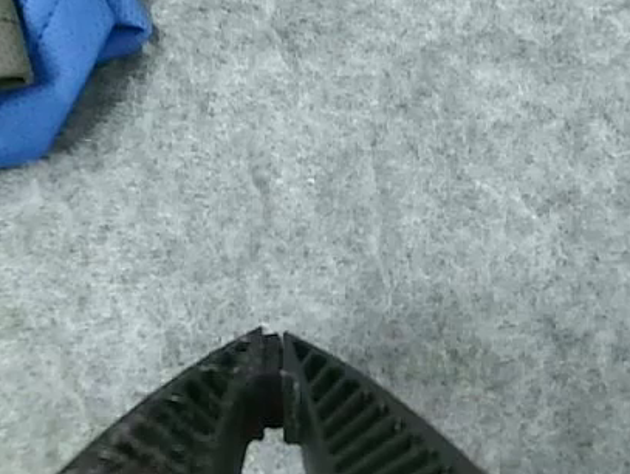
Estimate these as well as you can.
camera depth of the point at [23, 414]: 15 cm
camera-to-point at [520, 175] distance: 15 cm
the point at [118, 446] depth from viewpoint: 10 cm
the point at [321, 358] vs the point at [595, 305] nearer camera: The point at [321, 358]
